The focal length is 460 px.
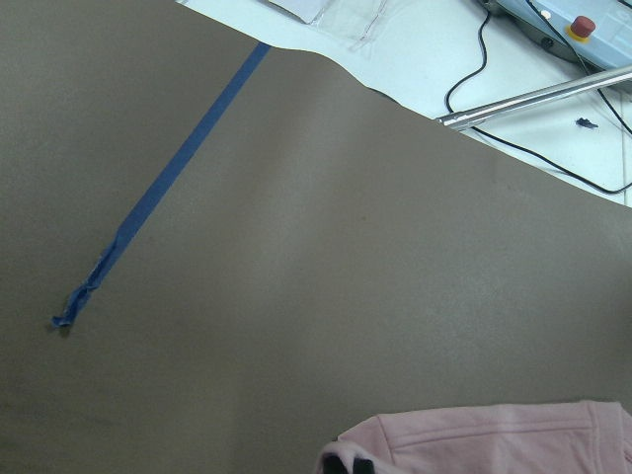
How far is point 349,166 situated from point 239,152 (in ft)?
0.25

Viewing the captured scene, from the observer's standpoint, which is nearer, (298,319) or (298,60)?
(298,319)

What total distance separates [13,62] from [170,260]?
0.570ft

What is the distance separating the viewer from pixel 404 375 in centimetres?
25.2

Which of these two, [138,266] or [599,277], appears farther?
[599,277]

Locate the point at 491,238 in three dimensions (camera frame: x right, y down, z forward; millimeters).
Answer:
(120, -1, 316)

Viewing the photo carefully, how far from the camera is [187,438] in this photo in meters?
0.21

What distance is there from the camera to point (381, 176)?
1.050 ft

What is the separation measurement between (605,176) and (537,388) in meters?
0.40

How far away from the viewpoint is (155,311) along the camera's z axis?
237 mm

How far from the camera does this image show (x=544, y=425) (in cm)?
25.8

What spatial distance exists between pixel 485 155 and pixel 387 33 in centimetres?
30.9

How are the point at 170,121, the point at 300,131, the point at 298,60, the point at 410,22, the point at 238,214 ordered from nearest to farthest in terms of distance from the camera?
the point at 238,214, the point at 170,121, the point at 300,131, the point at 298,60, the point at 410,22

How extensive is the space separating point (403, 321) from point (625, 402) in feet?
0.48

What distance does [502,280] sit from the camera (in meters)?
0.30

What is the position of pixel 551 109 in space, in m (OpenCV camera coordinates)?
(0.303, -0.169, 0.592)

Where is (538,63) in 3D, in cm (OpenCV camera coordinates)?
(30.9, -24.5, 63.7)

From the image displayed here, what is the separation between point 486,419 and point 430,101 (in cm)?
39.5

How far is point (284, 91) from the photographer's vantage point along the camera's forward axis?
337 mm

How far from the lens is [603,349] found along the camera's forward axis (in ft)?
0.96

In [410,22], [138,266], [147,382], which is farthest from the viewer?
[410,22]

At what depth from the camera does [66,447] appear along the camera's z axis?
0.653 feet

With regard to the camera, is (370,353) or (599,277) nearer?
(370,353)
